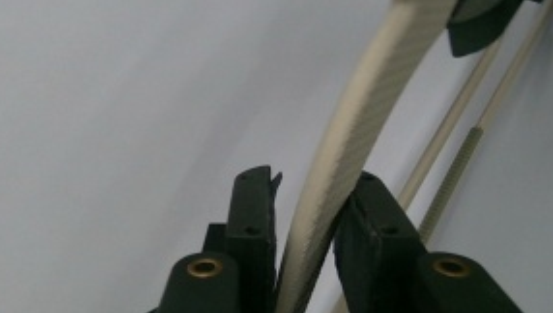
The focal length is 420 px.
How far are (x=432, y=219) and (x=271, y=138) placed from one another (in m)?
0.10

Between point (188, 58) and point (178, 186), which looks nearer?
point (178, 186)

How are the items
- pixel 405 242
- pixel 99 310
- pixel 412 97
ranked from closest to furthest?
pixel 405 242 < pixel 99 310 < pixel 412 97

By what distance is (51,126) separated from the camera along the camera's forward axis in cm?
26.4

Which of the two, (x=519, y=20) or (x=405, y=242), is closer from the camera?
(x=405, y=242)

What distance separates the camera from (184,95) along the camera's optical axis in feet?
0.89

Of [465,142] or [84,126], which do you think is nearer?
[465,142]

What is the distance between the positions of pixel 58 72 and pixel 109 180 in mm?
105

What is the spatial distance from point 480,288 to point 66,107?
0.27 meters

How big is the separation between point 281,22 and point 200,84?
7.6 centimetres

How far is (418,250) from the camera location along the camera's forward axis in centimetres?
7.6

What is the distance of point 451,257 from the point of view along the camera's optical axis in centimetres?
7.5

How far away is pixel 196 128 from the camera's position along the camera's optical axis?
255 millimetres

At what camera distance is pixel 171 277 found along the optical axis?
2.77 inches

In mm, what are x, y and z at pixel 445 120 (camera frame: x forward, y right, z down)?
(245, 97, -20)

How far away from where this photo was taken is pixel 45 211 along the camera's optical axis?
0.23 m

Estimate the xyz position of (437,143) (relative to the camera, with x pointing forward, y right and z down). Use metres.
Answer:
(0.237, 0.089, -0.007)

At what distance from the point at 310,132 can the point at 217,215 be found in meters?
0.07

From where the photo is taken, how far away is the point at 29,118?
0.27 metres

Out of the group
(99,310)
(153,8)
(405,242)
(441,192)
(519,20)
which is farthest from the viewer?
(153,8)

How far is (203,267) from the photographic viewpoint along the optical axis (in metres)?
0.07

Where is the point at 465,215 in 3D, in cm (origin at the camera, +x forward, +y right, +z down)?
(21.3, 9.5, 3.0)

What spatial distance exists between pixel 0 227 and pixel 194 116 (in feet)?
0.41
